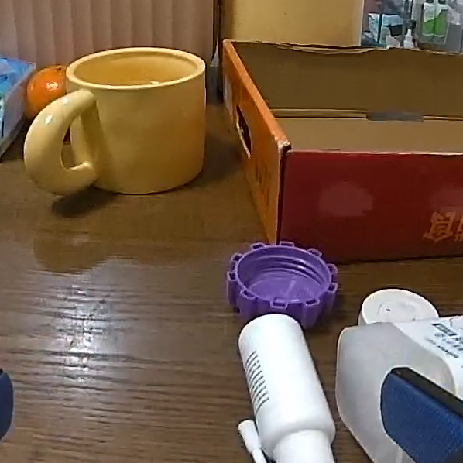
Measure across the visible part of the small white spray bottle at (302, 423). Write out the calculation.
Physical span ≈ 2.7 cm
Opposite edges: (260, 437), (330, 414)
Span in pixels = √((330 − 260)² + (437 − 414)²) = 74 px
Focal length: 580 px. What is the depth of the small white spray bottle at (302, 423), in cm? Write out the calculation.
Depth = focal length × physical span / span in pixels = 580 × 2.7 / 74 = 21.2 cm
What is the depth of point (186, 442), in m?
0.22
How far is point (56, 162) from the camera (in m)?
0.35
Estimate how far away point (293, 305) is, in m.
0.26
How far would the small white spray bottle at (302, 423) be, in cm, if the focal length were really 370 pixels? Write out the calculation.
Depth = focal length × physical span / span in pixels = 370 × 2.7 / 74 = 13.5 cm
